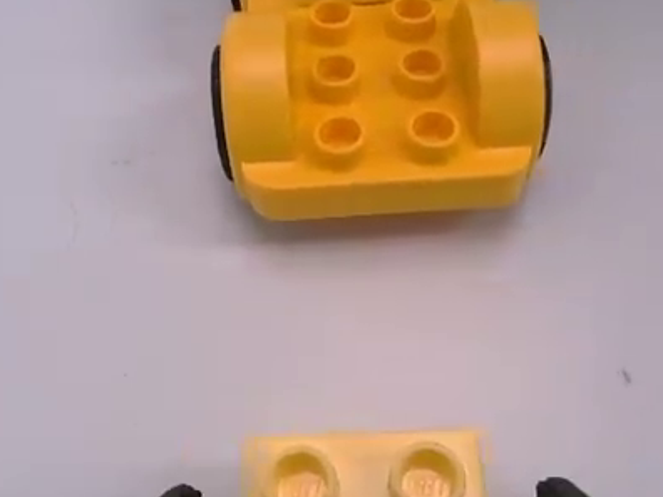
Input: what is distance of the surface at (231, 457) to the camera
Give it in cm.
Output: 10.7 cm
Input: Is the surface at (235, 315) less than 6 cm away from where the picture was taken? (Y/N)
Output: N
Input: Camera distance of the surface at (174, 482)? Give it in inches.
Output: 4.1 in
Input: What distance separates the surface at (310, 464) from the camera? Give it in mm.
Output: 84 mm
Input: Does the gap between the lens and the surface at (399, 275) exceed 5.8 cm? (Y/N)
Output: Y
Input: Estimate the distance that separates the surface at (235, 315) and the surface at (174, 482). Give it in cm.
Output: 3.1 cm
